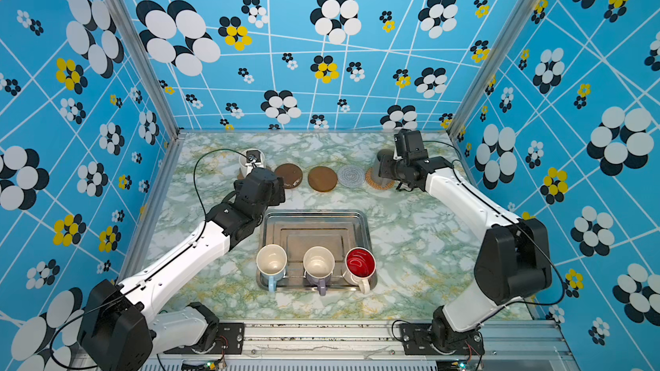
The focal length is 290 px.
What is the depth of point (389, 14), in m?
0.904
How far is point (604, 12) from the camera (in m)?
0.651
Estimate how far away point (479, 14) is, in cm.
89.6
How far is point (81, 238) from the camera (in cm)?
74.8
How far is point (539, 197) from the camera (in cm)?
83.0
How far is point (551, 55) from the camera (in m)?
0.790
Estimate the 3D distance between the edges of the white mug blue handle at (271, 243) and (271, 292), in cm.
12.5
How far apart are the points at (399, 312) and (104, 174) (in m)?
0.914
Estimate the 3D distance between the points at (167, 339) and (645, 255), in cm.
94.6
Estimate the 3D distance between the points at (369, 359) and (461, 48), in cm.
98.8
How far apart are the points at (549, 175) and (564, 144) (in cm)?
9.3
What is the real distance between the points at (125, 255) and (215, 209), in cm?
58.1
